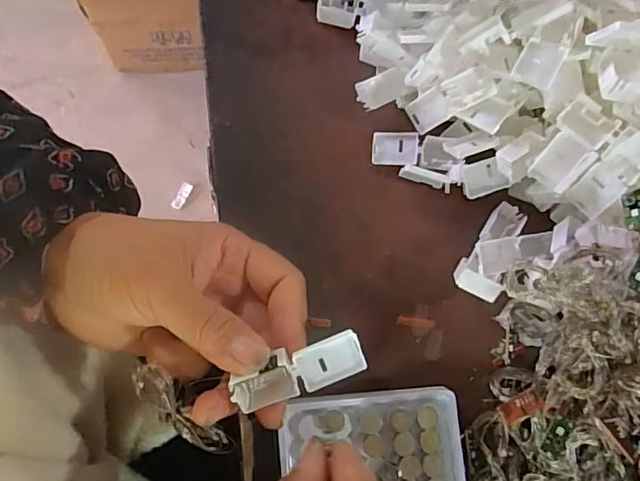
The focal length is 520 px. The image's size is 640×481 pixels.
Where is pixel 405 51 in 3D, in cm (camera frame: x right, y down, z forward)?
(4.9, -10.8, 29.5)

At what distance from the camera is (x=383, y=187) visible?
1.039ft

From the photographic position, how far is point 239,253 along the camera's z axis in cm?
24.6

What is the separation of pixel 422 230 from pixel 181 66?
902 mm

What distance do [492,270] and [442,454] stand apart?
4.04 inches

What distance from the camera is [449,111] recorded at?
11.37 inches

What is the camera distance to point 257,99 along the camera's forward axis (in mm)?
322

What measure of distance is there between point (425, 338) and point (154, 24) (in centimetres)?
86.5

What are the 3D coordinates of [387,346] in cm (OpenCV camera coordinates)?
(3.9, 6.0, 29.5)

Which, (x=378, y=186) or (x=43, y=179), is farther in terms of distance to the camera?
(x=378, y=186)

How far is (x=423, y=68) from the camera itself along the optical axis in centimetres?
28.7

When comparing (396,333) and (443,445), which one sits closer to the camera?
(443,445)

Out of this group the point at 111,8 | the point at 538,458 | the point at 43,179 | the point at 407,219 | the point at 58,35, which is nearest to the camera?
the point at 43,179

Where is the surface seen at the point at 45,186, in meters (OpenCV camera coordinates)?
(-0.122, -0.024, 0.229)

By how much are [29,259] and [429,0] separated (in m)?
0.244

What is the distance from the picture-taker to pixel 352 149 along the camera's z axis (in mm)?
319

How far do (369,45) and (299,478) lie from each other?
0.234 m

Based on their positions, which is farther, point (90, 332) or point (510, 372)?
point (510, 372)

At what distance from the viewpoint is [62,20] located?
1121mm

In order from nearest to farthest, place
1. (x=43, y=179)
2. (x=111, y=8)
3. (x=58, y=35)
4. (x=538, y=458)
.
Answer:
(x=43, y=179), (x=538, y=458), (x=111, y=8), (x=58, y=35)

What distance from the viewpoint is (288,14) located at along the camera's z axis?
33.7 centimetres

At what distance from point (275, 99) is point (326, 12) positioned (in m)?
0.065

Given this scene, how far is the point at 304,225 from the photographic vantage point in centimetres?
31.1
